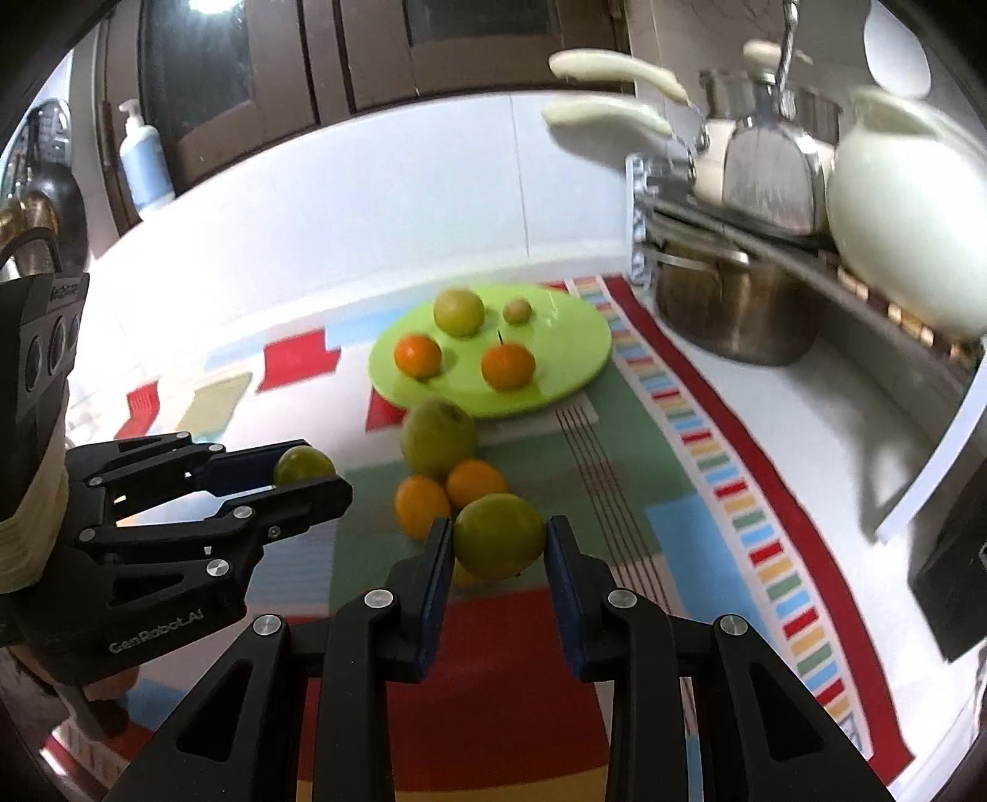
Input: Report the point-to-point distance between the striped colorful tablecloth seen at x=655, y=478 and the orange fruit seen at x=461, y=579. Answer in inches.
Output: 5.2 inches.
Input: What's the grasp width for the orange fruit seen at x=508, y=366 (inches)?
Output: 1.6 inches.
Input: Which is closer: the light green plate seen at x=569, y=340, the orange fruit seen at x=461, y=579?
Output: The orange fruit.
